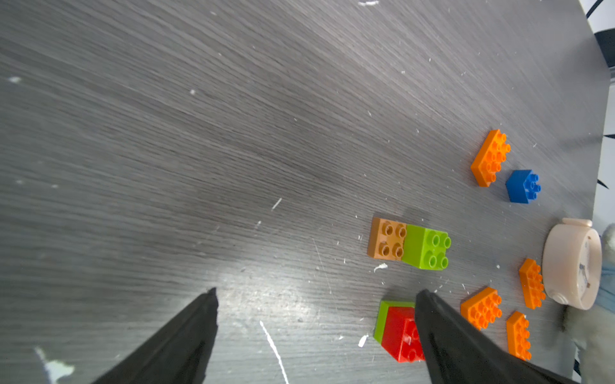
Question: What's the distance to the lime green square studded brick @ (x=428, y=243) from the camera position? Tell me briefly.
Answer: The camera is separated from the lime green square studded brick @ (x=428, y=243) by 18.0cm.

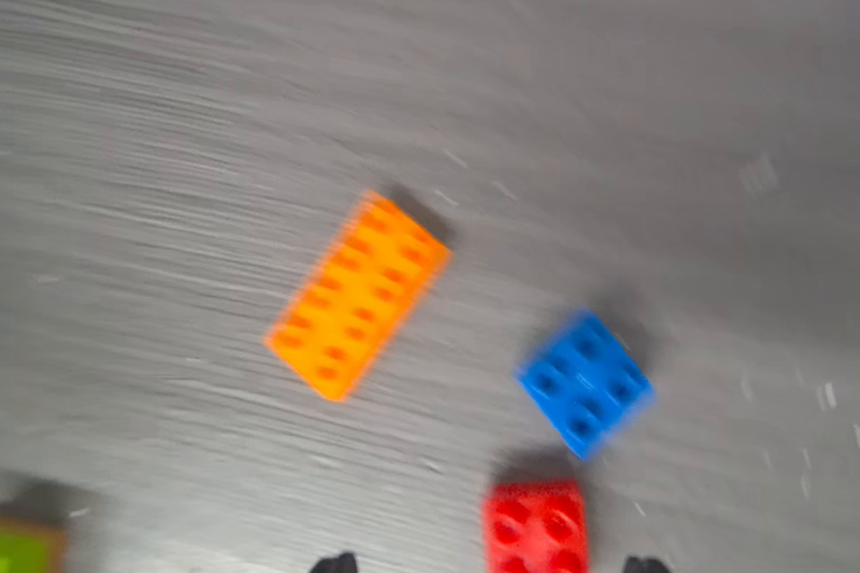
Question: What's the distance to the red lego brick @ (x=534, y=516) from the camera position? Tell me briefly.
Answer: The camera is separated from the red lego brick @ (x=534, y=516) by 18.5cm.

